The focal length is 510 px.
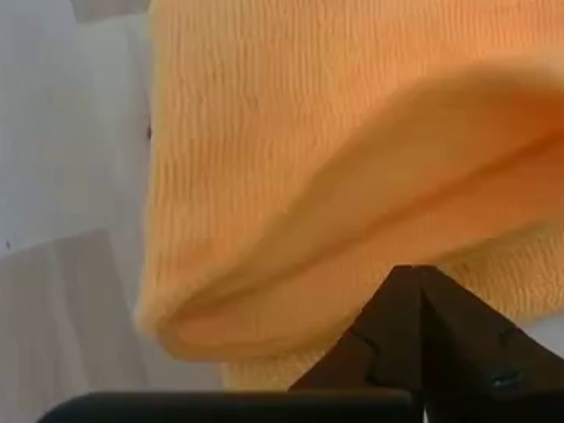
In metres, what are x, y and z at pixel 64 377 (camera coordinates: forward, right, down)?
(0.136, -0.053, 0.041)

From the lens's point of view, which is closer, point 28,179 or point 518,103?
point 518,103

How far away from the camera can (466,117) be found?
12.1cm

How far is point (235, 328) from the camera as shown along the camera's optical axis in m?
0.126

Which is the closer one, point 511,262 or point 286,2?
point 511,262

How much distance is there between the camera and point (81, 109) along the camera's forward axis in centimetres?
16.6

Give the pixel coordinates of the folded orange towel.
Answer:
(330,342)

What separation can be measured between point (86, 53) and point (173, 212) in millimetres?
76

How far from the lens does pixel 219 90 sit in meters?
0.142

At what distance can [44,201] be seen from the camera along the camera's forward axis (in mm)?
154

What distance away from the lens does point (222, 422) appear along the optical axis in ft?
0.119

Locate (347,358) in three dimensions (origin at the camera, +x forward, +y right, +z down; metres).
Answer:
(0.065, 0.009, 0.019)

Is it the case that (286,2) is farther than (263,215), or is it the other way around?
(286,2)

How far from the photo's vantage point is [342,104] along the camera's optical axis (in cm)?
14.2

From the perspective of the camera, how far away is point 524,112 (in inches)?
4.64

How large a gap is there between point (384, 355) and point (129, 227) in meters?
0.103

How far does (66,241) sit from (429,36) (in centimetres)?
12.0

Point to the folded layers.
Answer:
[407,117]

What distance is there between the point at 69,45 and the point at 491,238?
14.6 cm
